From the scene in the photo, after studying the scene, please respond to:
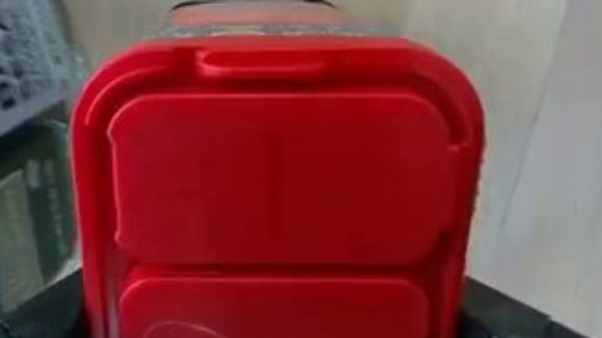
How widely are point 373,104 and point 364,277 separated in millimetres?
21

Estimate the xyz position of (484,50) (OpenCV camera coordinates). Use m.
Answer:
(0.045, -0.029, 0.158)

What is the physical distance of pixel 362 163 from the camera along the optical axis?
66mm

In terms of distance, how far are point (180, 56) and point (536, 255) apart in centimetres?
19.5

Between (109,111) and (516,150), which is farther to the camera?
(516,150)

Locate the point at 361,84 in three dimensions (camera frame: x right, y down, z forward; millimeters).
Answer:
(6, -9, 65)

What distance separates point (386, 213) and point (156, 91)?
0.029 m

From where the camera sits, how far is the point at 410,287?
2.85 inches

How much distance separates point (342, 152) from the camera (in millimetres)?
66

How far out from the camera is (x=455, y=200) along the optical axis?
7.0cm

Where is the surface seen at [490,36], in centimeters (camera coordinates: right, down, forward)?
(4.6, -3.3, 15.6)

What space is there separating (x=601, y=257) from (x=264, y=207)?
0.194m

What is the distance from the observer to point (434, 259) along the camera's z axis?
2.87 inches

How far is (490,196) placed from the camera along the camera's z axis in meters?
0.219

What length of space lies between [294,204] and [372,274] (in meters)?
0.013

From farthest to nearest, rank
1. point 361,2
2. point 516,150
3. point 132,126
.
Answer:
1. point 516,150
2. point 361,2
3. point 132,126

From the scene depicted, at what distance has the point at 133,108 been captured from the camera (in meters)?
0.061

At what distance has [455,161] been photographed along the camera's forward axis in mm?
68

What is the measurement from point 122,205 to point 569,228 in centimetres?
19.4

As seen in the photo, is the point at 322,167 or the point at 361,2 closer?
the point at 322,167

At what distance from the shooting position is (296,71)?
63 millimetres

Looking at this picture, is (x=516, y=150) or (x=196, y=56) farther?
(x=516, y=150)

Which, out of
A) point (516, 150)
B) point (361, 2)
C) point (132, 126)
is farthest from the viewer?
point (516, 150)
